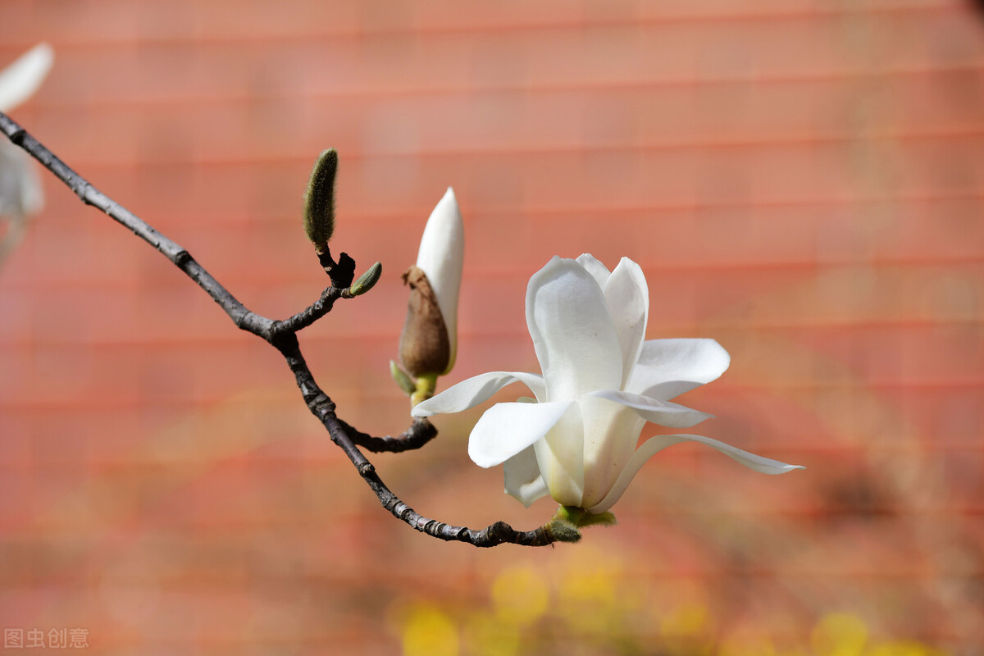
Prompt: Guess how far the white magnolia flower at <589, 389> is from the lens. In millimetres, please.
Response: About 353 mm.

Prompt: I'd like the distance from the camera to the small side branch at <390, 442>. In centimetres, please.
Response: About 43.3 cm.

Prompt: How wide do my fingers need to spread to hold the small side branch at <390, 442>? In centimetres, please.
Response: About 0.6 cm.

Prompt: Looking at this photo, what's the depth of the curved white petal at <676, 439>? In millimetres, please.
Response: About 359 mm.

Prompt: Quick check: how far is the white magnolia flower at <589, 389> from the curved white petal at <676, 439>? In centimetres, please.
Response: About 3.1 cm.

